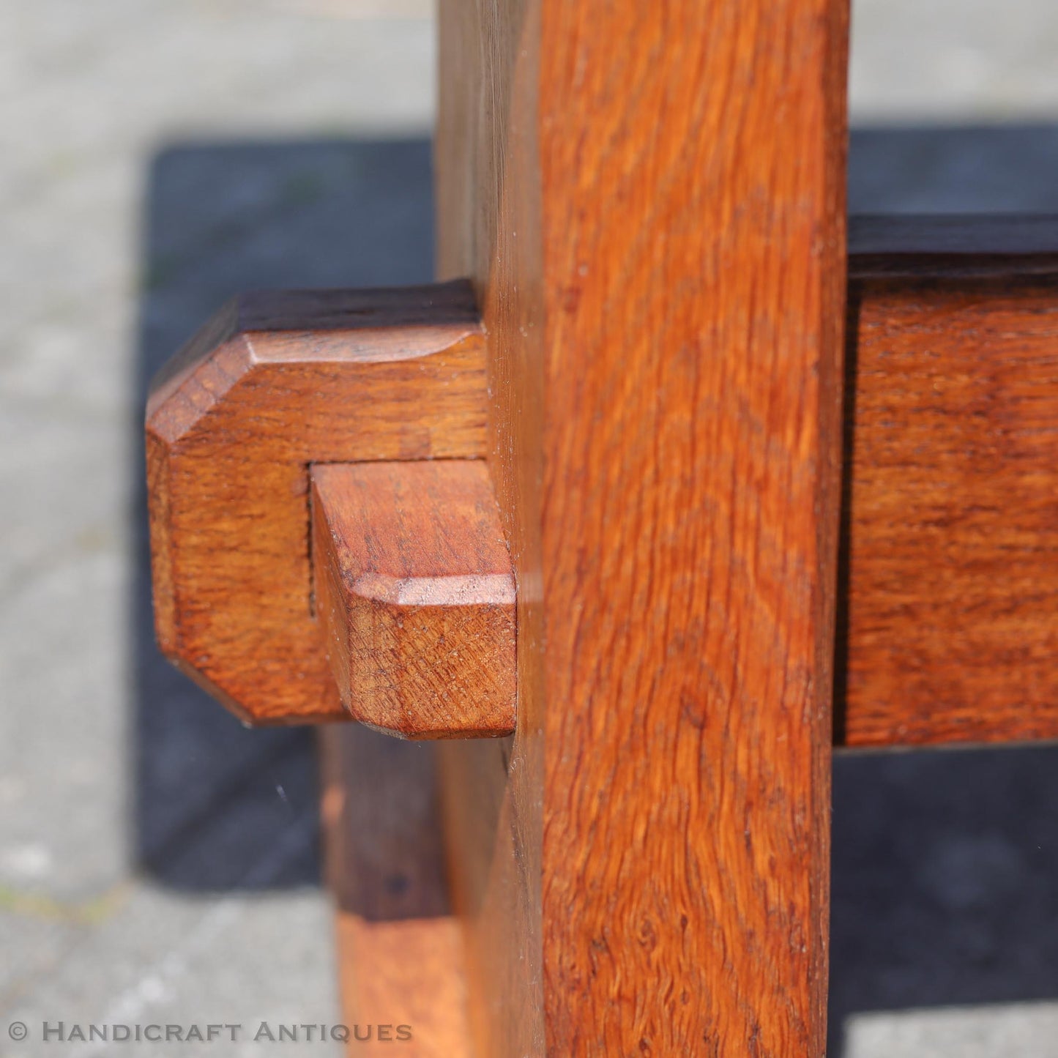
Question: How wide is the wooden wedge peg from the gripper's point of view?
Answer: 1.1 in.

Question: How much distance separates the camera from the wooden wedge peg?
Answer: 11.9 in.

